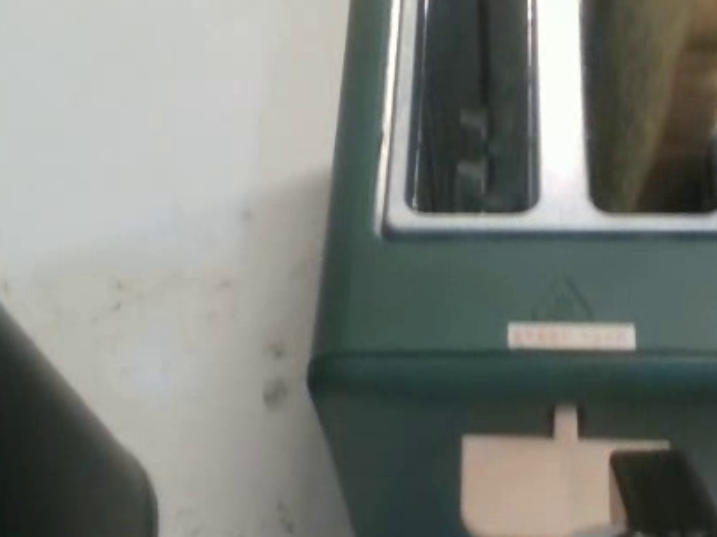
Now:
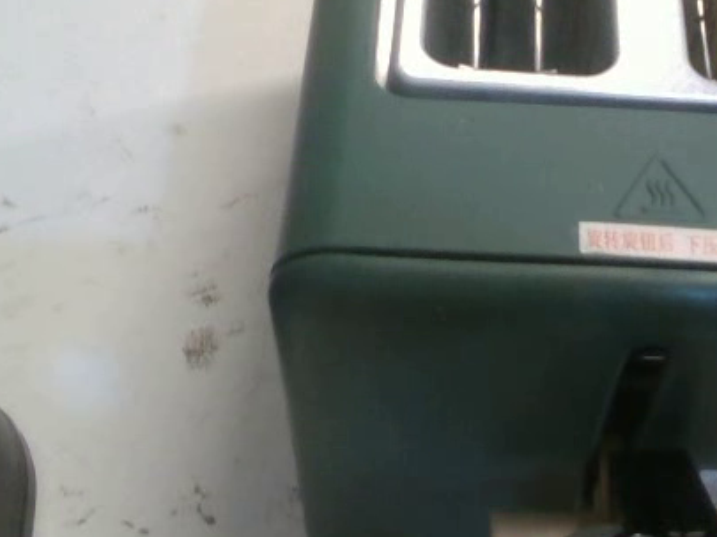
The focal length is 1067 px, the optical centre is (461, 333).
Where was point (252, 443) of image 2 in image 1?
[318, 468]
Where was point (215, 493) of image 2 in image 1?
[293, 509]
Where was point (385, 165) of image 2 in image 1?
[379, 293]
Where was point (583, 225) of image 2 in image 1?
[510, 327]
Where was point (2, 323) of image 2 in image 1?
[123, 383]
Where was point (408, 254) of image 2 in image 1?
[396, 354]
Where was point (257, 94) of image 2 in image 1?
[310, 180]
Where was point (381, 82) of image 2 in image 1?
[376, 230]
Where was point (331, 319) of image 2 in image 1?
[349, 399]
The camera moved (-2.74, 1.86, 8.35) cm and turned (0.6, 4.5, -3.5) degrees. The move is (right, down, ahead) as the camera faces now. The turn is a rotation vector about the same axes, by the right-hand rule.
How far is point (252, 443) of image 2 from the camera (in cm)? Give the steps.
Same point in image 1: (318, 468)
Lens distortion: small
Without the rotation = (318, 468) rotated by (-0.6, -4.5, 3.5) degrees = (223, 470)
Parallax in x = 223 - 252 = -29 px
Pixels from centre = 223 - 461 = -238 px
Depth = (focal length * move right - pixels from centre * move ahead) / parallax = (1067 * (-2.74) - (-238) * 8.35) / (-29) = (-2923.58 - (-1987.3)) / (-29) = -936.28 / (-29) = 32.3 cm
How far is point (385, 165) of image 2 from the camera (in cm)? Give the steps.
Same point in image 1: (379, 293)
Lens distortion: small
Without the rotation = (379, 293) rotated by (-0.6, -4.5, 3.5) degrees = (296, 296)
Parallax in y = 296 - 165 = 131 px
Pixels from centre = 296 - 333 = -37 px
Depth = (focal length * move down - pixels from centre * move ahead) / parallax = (1067 * 1.86 - (-37) * 8.35) / 131 = (1984.62 - (-308.95)) / 131 = 2293.57 / 131 = 17.5 cm
